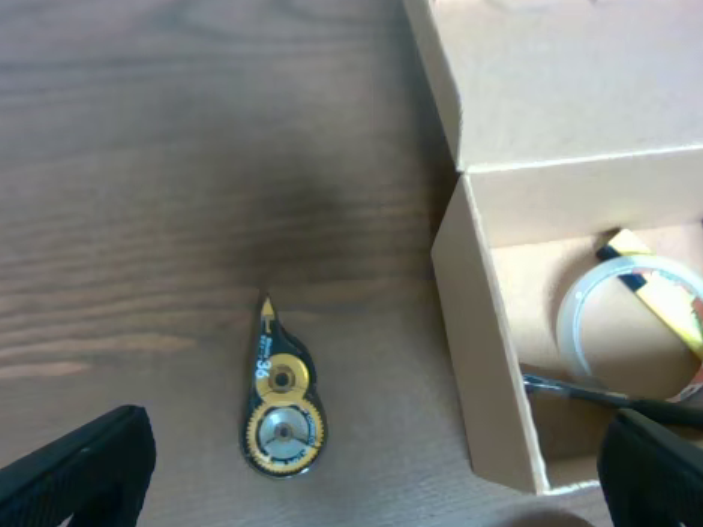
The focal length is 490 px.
Q1. what depth is pixel <30, 407> at
Use mm.
A1. 274

Q2. what depth is pixel <691, 193> at
Use mm.
A2. 267

Q3. what depth is pixel <361, 165> at
Use mm.
A3. 329

Q4. what depth is pixel <113, 333> at
Use mm.
A4. 289

Q5. what depth is pixel <615, 44> at
Use mm.
A5. 256

